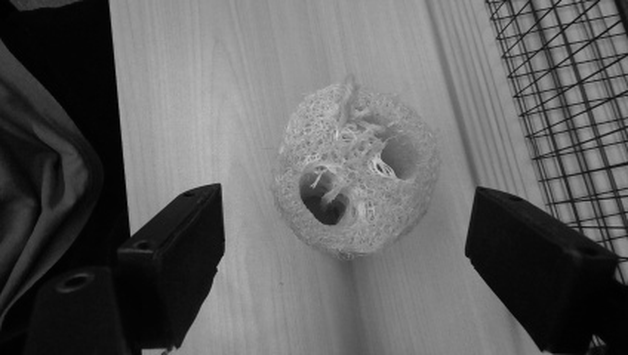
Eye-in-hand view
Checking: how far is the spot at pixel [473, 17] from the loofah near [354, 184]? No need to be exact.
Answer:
17 centimeters
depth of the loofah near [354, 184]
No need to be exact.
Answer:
11 centimeters
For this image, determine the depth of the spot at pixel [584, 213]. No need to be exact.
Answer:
18 centimeters
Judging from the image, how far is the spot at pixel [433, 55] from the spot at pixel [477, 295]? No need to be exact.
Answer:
15 centimeters
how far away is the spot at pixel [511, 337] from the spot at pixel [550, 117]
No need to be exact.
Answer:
13 centimeters
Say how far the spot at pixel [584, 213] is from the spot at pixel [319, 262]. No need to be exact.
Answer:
16 centimeters
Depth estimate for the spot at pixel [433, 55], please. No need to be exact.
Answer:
20 centimeters
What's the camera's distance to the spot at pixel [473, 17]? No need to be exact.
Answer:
21 centimeters
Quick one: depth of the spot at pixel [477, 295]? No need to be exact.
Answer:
18 centimeters
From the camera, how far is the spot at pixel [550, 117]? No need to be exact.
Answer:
19 centimeters
